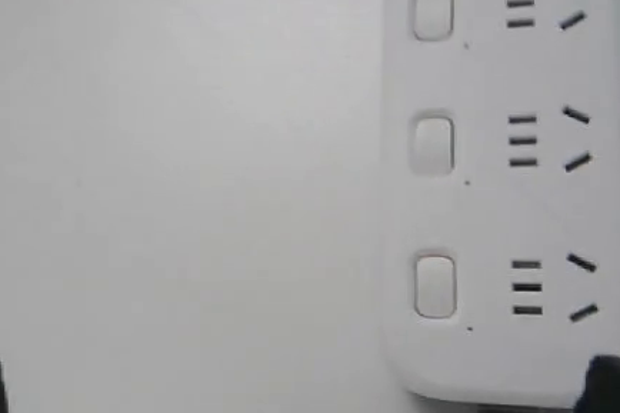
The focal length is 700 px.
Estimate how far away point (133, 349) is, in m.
0.271
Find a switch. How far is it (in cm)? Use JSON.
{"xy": [436, 272], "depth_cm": 20.5}
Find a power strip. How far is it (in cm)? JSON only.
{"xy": [515, 239], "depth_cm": 20.0}
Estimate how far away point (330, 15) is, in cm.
26.9
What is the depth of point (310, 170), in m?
0.257
